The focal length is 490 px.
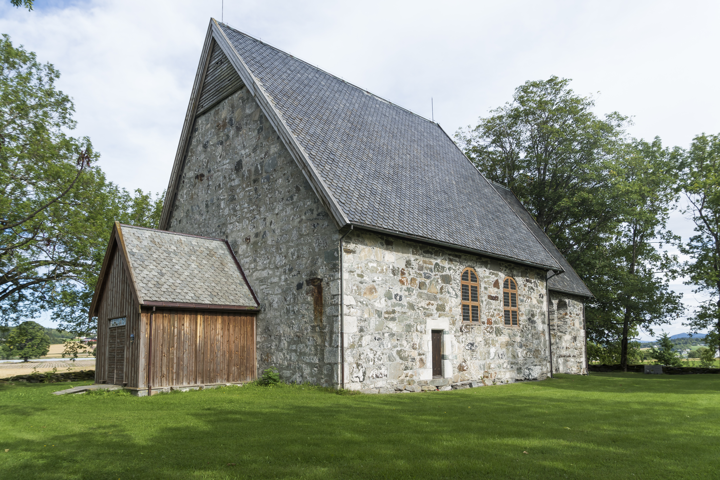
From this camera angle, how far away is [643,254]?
1240 inches

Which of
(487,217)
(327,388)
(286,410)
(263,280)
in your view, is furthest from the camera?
(487,217)

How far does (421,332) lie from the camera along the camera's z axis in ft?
43.9

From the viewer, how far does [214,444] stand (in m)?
6.27

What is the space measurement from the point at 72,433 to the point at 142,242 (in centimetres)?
720

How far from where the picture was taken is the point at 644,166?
2912cm

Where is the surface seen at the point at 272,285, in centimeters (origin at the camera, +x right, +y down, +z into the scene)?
(-248, 129, 1386)

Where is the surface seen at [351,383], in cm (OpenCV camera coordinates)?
(-20, 338, 1153)

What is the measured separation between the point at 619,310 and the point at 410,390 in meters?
22.2

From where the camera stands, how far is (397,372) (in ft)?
41.2

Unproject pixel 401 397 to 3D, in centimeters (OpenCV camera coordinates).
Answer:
(95, 366, 1133)

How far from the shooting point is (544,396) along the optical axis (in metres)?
12.5

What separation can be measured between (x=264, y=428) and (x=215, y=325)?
254 inches

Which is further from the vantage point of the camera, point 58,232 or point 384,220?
point 58,232

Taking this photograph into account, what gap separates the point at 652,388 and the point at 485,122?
75.3 feet

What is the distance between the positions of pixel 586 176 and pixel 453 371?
20530 mm

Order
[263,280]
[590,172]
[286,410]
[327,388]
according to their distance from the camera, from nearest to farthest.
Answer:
[286,410] < [327,388] < [263,280] < [590,172]

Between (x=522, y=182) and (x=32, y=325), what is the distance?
28.7 meters

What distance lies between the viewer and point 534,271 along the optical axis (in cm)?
1839

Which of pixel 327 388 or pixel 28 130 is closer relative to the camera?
pixel 327 388

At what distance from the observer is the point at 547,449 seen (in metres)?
6.11

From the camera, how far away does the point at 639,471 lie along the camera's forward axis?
5211mm

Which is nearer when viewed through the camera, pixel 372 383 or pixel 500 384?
pixel 372 383
